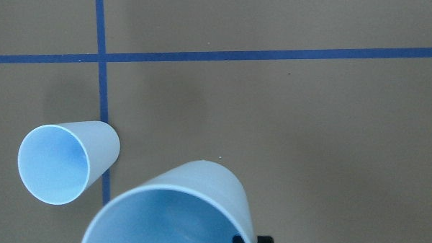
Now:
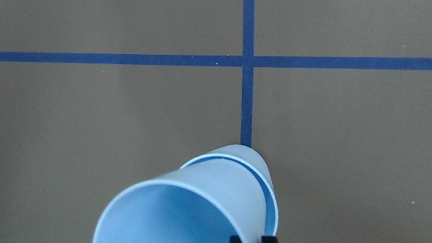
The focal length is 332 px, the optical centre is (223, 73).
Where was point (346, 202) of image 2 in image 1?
[175, 160]
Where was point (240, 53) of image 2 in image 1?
[96, 52]
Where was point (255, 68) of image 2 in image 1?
[107, 63]
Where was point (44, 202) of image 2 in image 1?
out of view
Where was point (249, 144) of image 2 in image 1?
[106, 120]
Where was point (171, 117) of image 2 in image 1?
[49, 103]
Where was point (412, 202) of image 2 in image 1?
[220, 157]
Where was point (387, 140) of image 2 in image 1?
[200, 113]
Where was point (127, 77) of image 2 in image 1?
[16, 73]
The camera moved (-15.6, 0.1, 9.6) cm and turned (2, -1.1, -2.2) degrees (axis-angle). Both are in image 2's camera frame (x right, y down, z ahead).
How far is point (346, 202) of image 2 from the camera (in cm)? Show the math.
Same point in image 1: (175, 160)
Lens distortion: small
Corrected for the turn = (175, 160) rotated by (-2, 1.1, 2.2) degrees = (178, 170)
Parallax in x = 178 - 346 = -168 px
Pixels from centre = 178 - 223 = -45 px
Depth = (focal length * move right - pixels from centre * move ahead) / parallax = (332 * (-15.6) - (-45) * 9.6) / (-168) = (-5179.2 - (-432)) / (-168) = -4747.2 / (-168) = 28.3 cm
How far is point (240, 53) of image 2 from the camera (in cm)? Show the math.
Same point in image 1: (96, 52)
Lens distortion: small
Corrected for the turn = (96, 52) rotated by (-2, 1.1, 2.2) degrees = (104, 59)
Parallax in x = 104 - 240 = -136 px
Pixels from centre = 104 - 223 = -119 px
Depth = (focal length * move right - pixels from centre * move ahead) / parallax = (332 * (-15.6) - (-119) * 9.6) / (-136) = (-5179.2 - (-1142.4)) / (-136) = -4036.8 / (-136) = 29.7 cm
